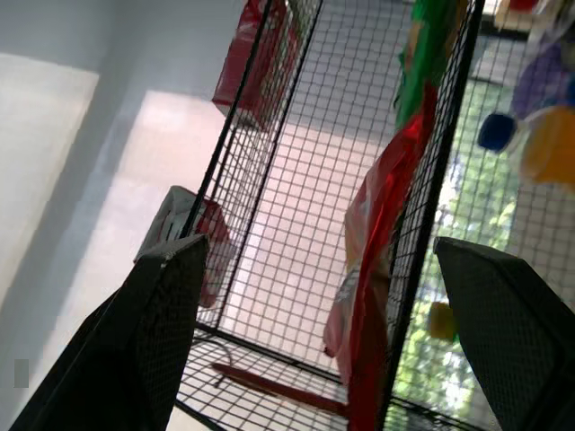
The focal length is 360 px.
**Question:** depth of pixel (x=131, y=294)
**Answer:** 2.6 inches

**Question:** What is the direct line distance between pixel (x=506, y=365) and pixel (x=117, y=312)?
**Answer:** 3.0 inches

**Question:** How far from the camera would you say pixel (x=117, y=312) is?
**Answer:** 2.5 inches

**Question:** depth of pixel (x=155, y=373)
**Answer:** 2.6 inches

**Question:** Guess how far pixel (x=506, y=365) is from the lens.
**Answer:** 2.7 inches

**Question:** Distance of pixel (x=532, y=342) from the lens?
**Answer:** 2.5 inches

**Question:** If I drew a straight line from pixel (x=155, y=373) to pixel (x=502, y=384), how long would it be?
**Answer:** 2.7 inches

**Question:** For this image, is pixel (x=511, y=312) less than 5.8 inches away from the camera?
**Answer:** yes

